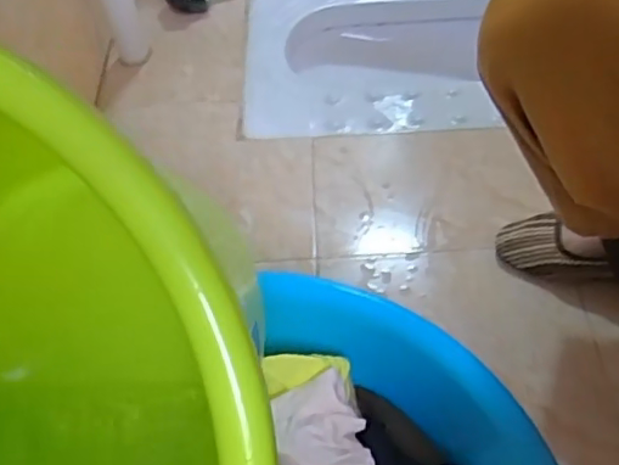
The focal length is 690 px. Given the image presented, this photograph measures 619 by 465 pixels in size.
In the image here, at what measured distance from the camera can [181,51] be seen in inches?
42.86

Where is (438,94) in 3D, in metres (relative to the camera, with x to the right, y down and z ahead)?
(0.191, -0.204, 1.004)

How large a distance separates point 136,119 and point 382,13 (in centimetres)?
47.6

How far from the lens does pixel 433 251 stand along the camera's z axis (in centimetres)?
81.8

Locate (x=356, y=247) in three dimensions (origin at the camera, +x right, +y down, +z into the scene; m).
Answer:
(0.058, 0.018, 0.830)

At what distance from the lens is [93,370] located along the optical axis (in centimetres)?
53.2

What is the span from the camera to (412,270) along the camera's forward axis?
2.648 ft

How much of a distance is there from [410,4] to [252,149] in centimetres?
42.7

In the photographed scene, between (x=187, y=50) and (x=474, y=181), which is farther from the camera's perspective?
(x=187, y=50)

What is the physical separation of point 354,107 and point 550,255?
370mm

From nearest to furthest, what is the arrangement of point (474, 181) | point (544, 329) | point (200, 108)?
point (544, 329) < point (474, 181) < point (200, 108)

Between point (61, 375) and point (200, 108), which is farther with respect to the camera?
point (200, 108)

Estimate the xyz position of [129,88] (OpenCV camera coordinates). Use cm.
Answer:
(-26.3, -21.1, 101.7)

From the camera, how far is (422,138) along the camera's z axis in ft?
3.094

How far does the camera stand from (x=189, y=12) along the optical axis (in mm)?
1126

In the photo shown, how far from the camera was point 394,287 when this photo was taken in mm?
801

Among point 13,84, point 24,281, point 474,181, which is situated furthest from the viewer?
point 474,181

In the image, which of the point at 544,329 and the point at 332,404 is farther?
the point at 544,329

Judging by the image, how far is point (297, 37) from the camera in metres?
1.156

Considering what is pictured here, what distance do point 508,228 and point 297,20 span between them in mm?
552

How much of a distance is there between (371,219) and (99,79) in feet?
1.642

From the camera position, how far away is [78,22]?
97.2cm

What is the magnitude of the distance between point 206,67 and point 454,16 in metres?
0.438
